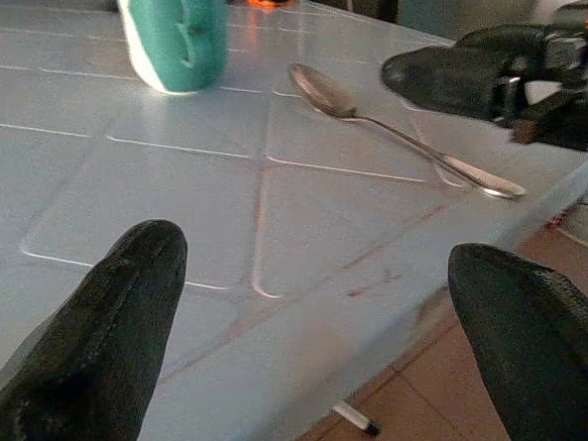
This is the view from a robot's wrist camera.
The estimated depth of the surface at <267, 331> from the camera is 15.8 cm.
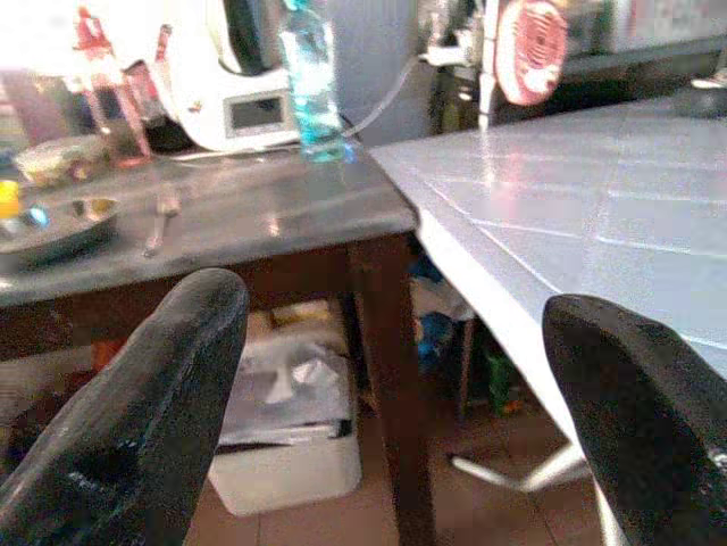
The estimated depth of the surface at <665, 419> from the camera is 6.5 cm.
